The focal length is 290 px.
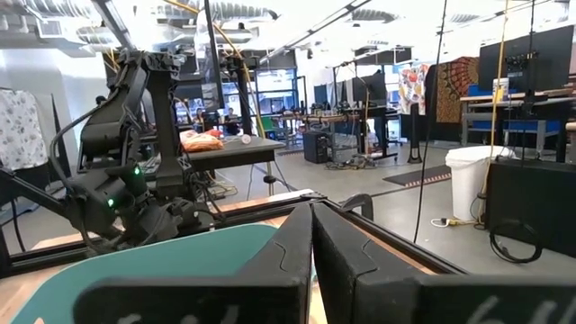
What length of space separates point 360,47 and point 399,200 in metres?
3.474

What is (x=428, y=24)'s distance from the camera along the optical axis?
5337 millimetres

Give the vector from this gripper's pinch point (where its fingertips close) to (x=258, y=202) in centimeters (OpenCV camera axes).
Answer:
(-8.8, 9.5, 73.2)

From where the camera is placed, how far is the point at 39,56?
4499mm

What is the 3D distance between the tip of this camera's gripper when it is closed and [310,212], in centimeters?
1.4

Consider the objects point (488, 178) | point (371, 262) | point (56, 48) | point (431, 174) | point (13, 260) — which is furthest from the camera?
point (56, 48)

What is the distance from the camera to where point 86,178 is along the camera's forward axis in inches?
15.82

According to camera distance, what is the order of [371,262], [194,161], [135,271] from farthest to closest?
1. [194,161]
2. [135,271]
3. [371,262]

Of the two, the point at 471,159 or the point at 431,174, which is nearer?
the point at 471,159

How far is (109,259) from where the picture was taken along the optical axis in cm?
33.7

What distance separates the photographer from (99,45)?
15.862 feet

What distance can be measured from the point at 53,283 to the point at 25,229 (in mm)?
3577

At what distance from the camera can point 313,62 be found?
5.459m

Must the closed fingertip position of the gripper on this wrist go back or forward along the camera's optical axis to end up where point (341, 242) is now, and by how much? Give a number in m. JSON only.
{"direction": "back", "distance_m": 0.036}

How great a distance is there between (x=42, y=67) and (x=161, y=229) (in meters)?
5.661

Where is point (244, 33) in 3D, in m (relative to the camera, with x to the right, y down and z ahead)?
(-0.717, -2.261, 5.044)

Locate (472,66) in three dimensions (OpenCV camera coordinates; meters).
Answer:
(3.244, -1.689, 4.989)

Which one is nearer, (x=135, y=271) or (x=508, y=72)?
(x=135, y=271)

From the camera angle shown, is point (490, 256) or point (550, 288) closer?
point (550, 288)

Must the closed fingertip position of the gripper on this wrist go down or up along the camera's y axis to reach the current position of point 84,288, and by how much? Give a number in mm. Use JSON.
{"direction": "down", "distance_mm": 123}

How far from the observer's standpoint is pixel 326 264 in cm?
8.2

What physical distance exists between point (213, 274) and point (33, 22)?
5890 mm

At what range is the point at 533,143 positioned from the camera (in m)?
3.797

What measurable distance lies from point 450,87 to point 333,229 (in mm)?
6203

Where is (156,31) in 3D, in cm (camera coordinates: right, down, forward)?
(-214.6, -220.1, 479.1)

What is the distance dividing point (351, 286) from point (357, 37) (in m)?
5.905

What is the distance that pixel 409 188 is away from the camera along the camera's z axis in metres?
3.325
